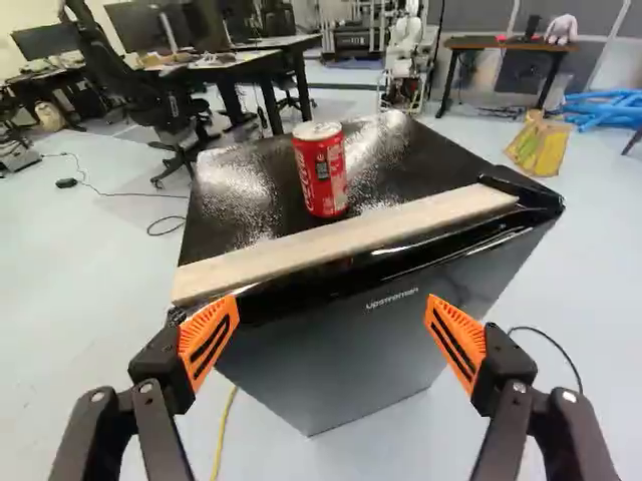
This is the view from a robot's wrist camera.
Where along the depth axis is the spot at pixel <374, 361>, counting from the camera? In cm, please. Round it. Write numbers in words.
forty-four centimetres
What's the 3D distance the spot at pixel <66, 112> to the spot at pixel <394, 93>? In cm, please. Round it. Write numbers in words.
five hundred one centimetres
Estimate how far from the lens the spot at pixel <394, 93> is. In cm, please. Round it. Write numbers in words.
two hundred sixty-five centimetres
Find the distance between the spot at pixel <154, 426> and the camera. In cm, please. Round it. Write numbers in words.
nine centimetres
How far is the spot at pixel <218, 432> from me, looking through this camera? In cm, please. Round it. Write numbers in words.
eighty-two centimetres
